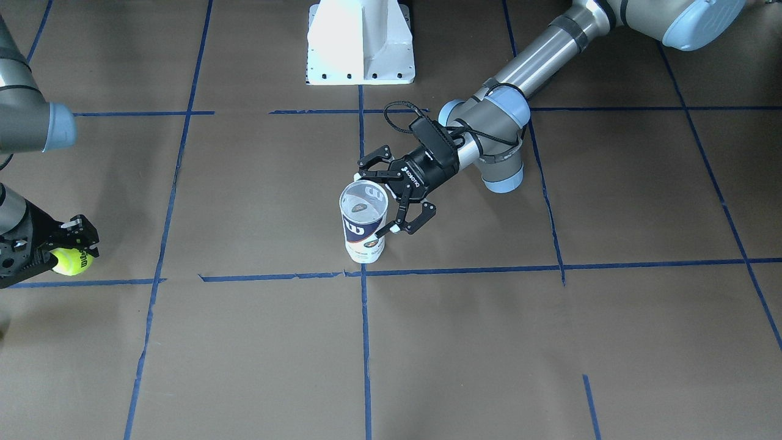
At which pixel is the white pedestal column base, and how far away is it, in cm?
(350, 42), 99.8 cm
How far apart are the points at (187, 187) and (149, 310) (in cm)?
26.2
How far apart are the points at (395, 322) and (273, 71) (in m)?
0.68
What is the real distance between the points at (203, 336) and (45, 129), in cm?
41.6
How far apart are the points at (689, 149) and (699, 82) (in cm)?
21.8
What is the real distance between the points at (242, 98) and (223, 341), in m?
0.56
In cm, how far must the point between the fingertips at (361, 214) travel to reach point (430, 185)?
12.1
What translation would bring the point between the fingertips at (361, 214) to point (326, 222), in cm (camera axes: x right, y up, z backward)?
-8.6, -1.2, -18.9
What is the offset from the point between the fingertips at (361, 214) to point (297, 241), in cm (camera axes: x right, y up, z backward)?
-14.2, -5.1, -16.7
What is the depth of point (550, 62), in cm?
79.8
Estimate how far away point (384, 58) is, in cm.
104.5
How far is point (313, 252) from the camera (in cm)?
84.8
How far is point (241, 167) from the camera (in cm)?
92.3
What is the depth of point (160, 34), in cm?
106.7
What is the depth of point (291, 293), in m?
0.81
